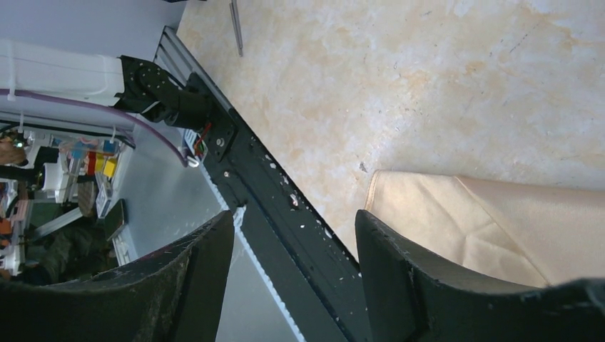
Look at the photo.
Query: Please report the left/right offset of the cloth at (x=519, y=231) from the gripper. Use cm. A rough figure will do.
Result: 16 cm to the right.
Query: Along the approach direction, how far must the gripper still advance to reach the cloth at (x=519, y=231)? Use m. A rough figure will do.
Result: 0.03 m.
